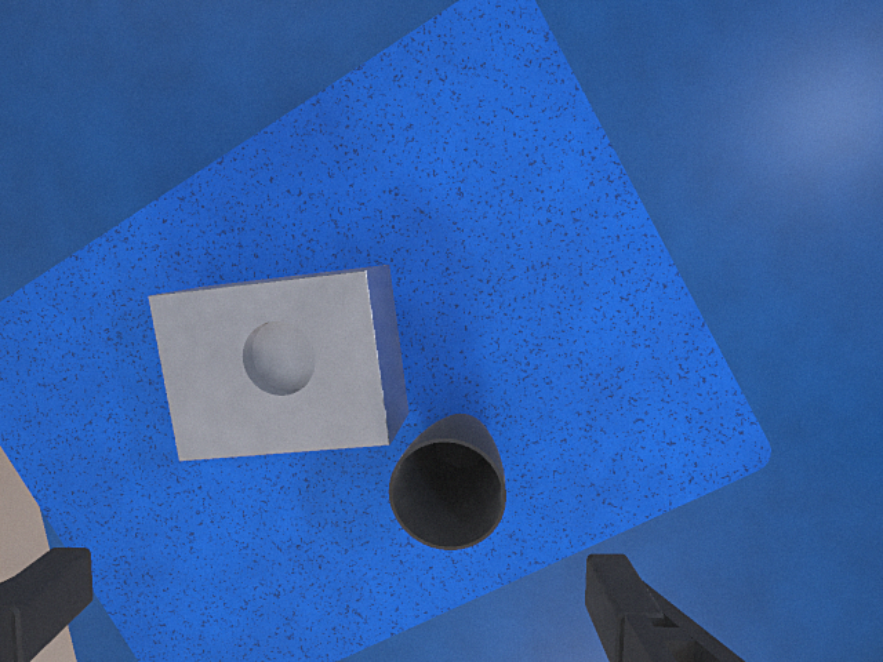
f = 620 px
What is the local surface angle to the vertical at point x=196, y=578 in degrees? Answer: 90 deg.
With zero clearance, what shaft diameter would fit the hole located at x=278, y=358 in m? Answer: 0.044 metres.
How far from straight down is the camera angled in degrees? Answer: 11 deg.
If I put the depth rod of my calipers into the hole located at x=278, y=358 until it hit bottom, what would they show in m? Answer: 0.013 metres.
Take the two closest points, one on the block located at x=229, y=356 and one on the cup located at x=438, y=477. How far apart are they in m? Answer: 0.010 metres.
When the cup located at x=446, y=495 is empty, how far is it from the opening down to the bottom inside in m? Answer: 0.085 metres.
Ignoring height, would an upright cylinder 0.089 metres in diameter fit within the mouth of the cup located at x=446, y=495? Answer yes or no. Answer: No.
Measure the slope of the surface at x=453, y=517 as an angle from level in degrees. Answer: 84 deg.
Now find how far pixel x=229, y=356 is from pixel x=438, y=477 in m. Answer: 0.151 metres.
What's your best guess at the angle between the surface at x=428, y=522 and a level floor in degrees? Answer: 85 deg.
